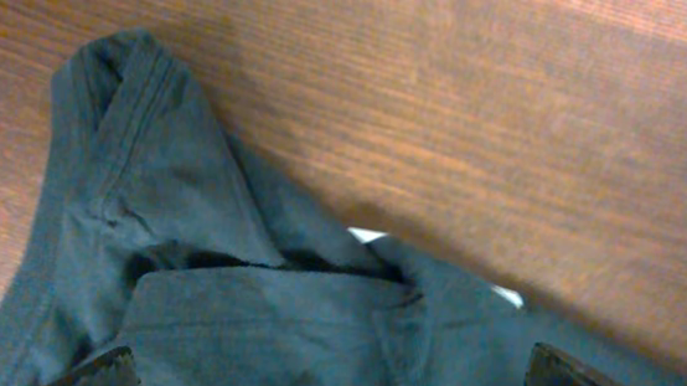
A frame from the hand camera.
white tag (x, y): (365,233)
